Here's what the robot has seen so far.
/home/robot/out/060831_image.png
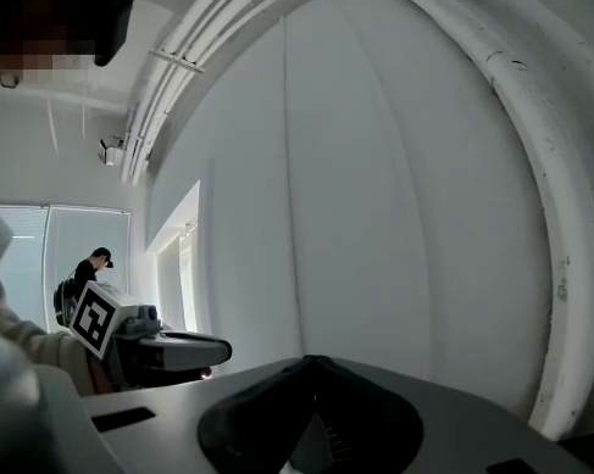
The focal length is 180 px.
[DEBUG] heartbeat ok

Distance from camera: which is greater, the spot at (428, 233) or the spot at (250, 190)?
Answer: spot at (250, 190)
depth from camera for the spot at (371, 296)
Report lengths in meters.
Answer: 0.327
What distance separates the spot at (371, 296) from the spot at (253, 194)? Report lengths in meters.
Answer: 0.480
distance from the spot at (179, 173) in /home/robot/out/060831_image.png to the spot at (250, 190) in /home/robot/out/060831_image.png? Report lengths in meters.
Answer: 1.057
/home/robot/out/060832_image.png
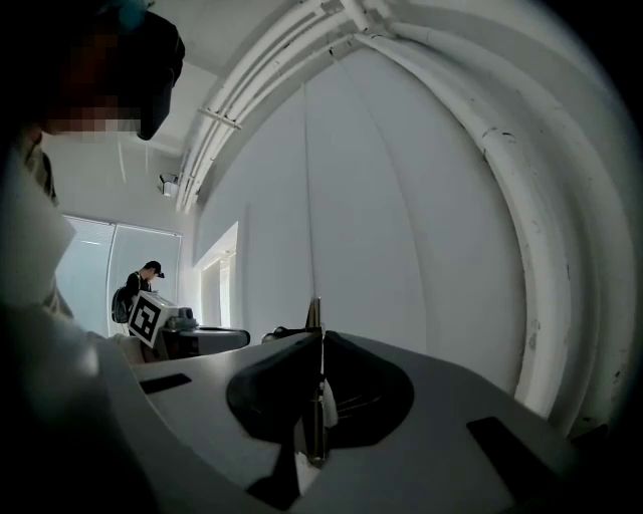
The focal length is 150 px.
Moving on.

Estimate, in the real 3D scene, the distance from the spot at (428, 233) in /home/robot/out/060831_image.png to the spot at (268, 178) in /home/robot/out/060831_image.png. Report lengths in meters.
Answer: 0.462
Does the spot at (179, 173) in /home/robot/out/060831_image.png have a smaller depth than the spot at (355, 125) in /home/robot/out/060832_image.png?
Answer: no
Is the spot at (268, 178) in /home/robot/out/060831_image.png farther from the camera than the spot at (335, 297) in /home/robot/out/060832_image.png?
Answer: yes
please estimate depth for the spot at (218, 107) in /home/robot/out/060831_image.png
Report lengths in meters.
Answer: 0.995
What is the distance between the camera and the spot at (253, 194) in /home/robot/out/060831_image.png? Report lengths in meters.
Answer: 0.610
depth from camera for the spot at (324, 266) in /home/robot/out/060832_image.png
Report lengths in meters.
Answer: 0.451
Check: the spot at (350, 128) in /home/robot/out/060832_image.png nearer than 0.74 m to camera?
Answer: yes
